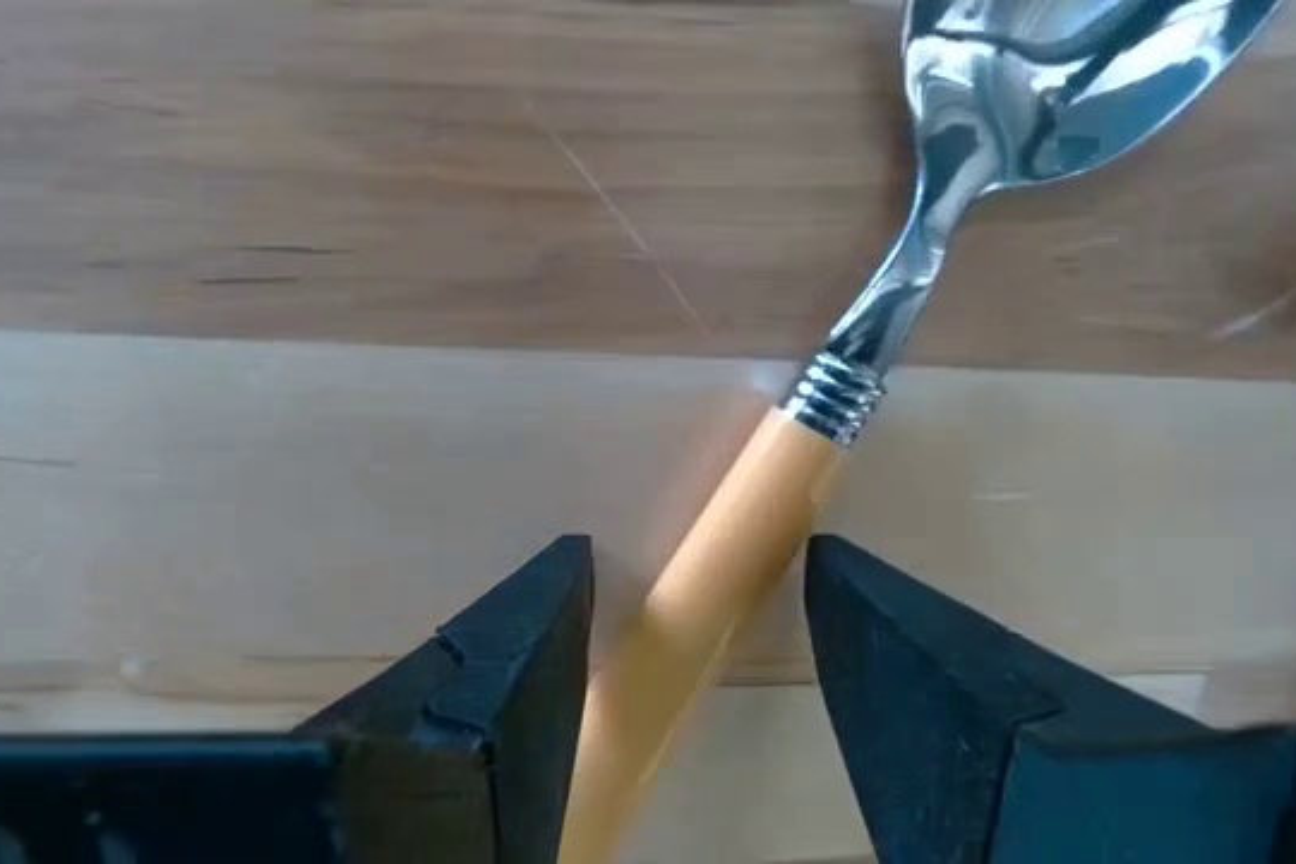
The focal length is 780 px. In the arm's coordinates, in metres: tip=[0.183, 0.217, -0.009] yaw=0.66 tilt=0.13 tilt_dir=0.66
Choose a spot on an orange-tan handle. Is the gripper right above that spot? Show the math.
Orange-tan handle: at (750, 529)
Spot straight below the gripper: (711, 567)
Offset right in the image ≈ 0.006 m
Offset up in the image ≈ 0.006 m
Image right, in the arm's axes = (cos(yaw), sin(yaw)) = (cos(0.66), sin(0.66)) = (0.790, 0.613)
Image up, in the arm's axes = (-sin(yaw), cos(yaw)) = (-0.613, 0.790)
Move = offset right × image right + offset up × image up = 0.006 × (0.790, 0.613) + 0.006 × (-0.613, 0.790) = (0.001, 0.008) m
Goal = tip + move = (0.183, 0.217) + (0.001, 0.008) = (0.184, 0.225) m
Distance to move = √(0.001² + 0.008²) = 0.008 m
Lined up (within 0.02 m)? 0.008 < 0.02, so yes
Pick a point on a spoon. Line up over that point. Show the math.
Spoon: at (1047, 82)
Spot straight below the gripper: (711, 567)
Offset right in the image ≈ 0.042 m
Offset up in the image ≈ 0.064 m
Image right, in the arm's axes = (cos(yaw), sin(yaw)) = (cos(0.66), sin(0.66)) = (0.790, 0.613)
Image up, in the arm's axes = (-sin(yaw), cos(yaw)) = (-0.613, 0.790)
Move = offset right × image right + offset up × image up = 0.042 × (0.790, 0.613) + 0.064 × (-0.613, 0.790) = (-0.006, 0.076) m
Goal = tip + move = (0.183, 0.217) + (-0.006, 0.076) = (0.177, 0.293) m
Distance to move = √((-0.006)² + 0.076²) = 0.076 m
Already lined up (within 0.02 m)? 0.076 ≥ 0.02, so no
